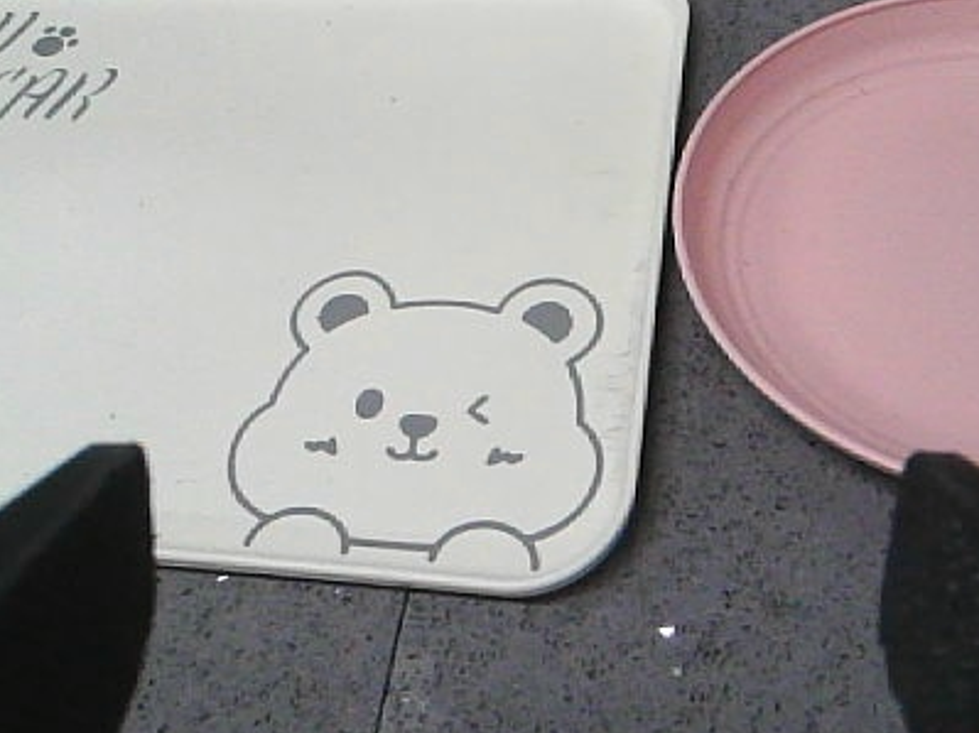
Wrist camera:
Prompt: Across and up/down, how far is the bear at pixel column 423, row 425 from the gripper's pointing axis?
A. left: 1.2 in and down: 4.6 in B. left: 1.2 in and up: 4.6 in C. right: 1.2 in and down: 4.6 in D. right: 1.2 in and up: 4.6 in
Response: A

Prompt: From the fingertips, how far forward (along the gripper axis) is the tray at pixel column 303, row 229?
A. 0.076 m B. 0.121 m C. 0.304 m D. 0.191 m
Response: C

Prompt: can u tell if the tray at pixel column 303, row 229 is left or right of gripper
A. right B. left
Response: B

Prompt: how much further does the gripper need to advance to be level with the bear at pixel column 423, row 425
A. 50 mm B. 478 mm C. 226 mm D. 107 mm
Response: C

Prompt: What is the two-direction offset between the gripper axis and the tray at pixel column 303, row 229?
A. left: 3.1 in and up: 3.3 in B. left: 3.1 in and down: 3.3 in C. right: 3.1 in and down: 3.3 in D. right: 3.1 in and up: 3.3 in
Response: B

